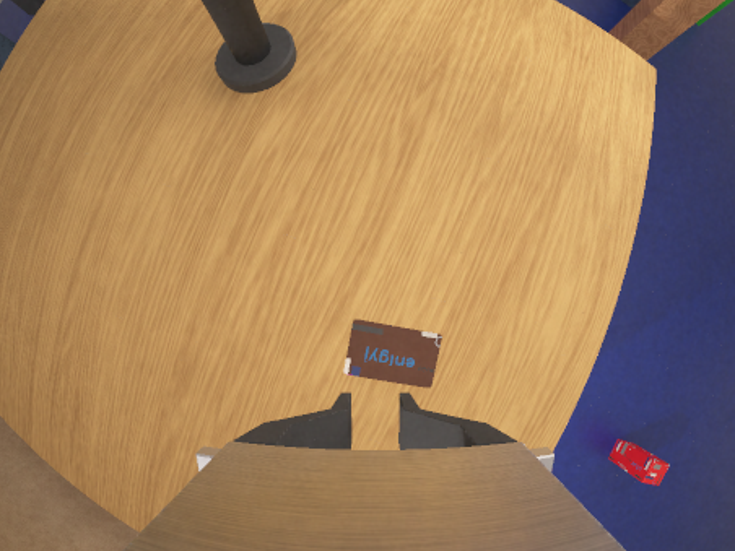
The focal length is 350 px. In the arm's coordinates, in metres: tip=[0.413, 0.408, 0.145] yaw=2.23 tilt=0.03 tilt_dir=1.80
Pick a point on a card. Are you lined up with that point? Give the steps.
Card: pixel (392, 353)
Where the gripper would land: (369, 345)
Error right in the image ≈ 0.022 m
Error up in the image ≈ -0.008 m
Image right, in the arm's axes = (cos(yaw), sin(yaw)) = (cos(2.23), sin(2.23)) = (-0.612, 0.790)
Image up, in the arm's axes = (-sin(yaw), cos(yaw)) = (-0.790, -0.612)
Move = error right × image right + error up × image up = 0.022 × (-0.612, 0.790) + (-0.008) × (-0.790, -0.612) = (-0.007, 0.022) m
Target = tip + move = (0.413, 0.408) + (-0.007, 0.022) = (0.406, 0.430) m
Distance to move = √((-0.007)² + 0.022²) = 0.023 m
Lined up (within 0.02 m)? 0.023 ≥ 0.02, so no
